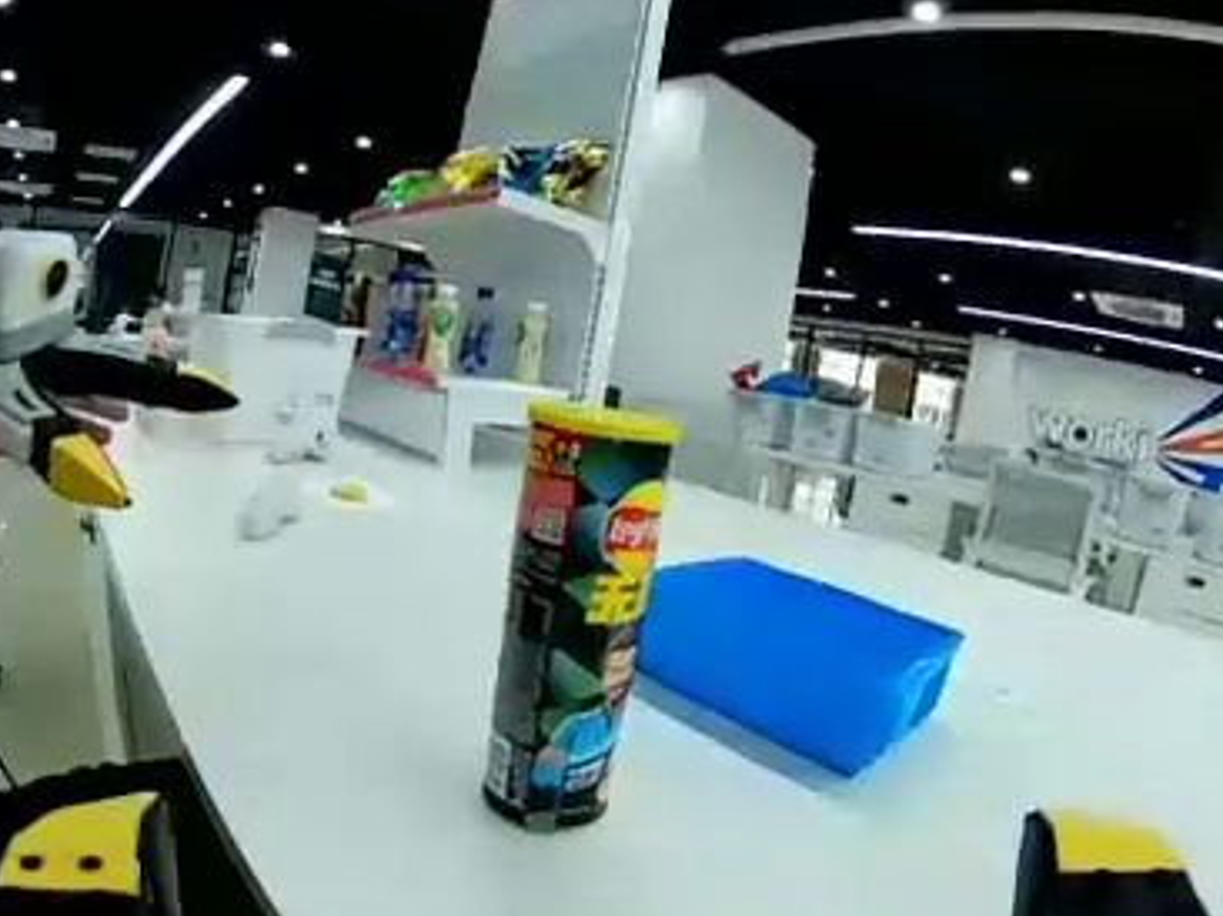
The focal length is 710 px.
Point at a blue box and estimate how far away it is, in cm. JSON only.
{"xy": [817, 666], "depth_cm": 42.4}
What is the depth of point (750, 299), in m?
3.569
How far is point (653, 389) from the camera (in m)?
3.216
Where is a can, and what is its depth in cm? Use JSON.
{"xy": [596, 459], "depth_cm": 28.5}
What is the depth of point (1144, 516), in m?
1.868
